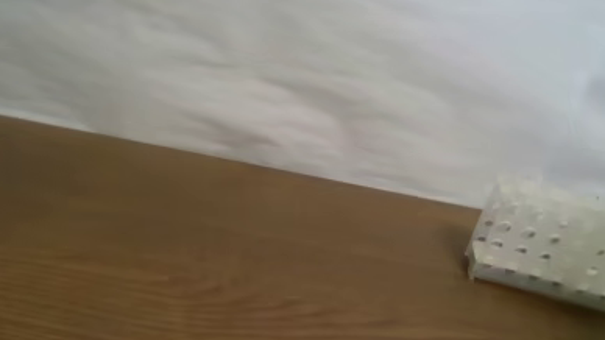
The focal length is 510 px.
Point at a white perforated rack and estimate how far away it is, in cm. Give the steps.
Location: (574, 248)
Endpoints: (575, 301), (603, 203)
Size in the image = √((603 - 575)² + (301 - 203)²) = 102 px
Real size ≈ 9.5 cm
Depth = focal length × real size / size in the image = 510 × 9.5 / 102 = 47.5 cm
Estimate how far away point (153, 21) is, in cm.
56.7
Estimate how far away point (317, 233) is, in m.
0.519
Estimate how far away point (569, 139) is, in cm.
58.7
